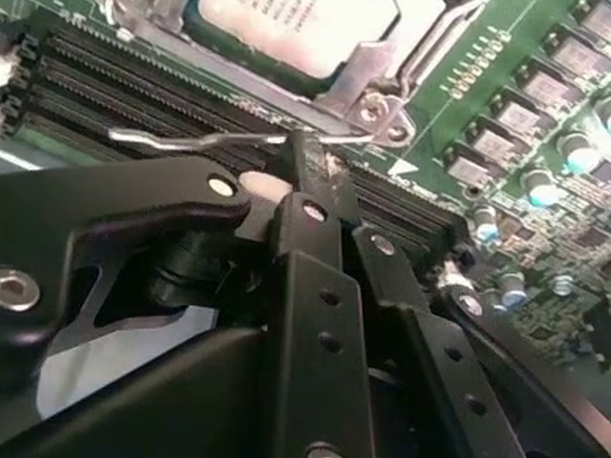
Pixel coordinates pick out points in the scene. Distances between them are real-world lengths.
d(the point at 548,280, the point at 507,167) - 5.4 cm
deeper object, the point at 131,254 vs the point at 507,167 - the point at 507,167
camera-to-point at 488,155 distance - 18.0 cm
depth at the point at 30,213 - 8.0 cm
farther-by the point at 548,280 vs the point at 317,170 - 8.0 cm
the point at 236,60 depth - 16.7 cm
